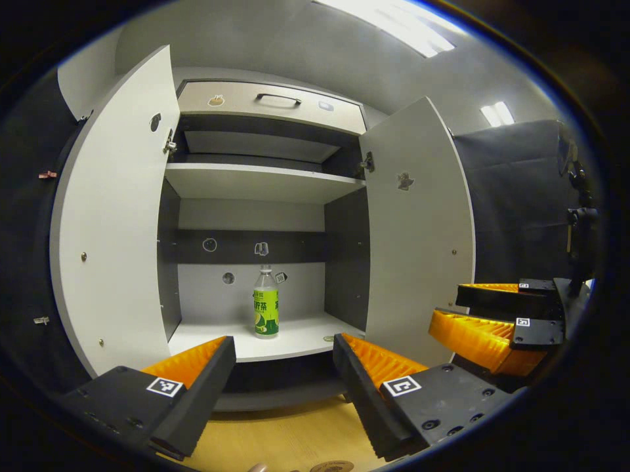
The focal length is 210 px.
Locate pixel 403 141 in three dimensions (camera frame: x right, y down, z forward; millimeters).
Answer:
(204, -232, 392)

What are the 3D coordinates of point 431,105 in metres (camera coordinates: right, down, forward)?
(0.255, -0.299, 0.301)

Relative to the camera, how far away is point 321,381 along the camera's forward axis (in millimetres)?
501

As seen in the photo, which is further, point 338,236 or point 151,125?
point 338,236

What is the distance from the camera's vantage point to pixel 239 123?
1.464 ft

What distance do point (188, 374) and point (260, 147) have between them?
0.701m

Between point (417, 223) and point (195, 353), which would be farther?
point (417, 223)

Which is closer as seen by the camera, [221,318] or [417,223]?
[417,223]

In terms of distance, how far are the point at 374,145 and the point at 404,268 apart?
345 millimetres

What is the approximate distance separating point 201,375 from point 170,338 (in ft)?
1.451

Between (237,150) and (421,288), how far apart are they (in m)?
0.695

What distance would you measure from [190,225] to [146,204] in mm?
321

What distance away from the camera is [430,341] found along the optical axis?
0.314m

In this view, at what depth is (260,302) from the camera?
48.4cm

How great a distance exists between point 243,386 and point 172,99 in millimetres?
861

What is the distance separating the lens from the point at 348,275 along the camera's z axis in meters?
0.611

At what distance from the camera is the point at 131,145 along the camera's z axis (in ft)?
0.590

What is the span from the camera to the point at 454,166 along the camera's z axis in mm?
291

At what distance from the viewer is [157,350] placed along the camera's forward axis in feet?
0.783

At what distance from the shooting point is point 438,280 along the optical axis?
1.075ft

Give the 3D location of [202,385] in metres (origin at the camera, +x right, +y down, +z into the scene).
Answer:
(-0.057, 0.094, 0.073)

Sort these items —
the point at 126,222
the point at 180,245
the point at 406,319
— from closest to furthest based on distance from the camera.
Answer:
the point at 126,222, the point at 406,319, the point at 180,245

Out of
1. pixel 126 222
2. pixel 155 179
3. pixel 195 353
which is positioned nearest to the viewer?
pixel 195 353
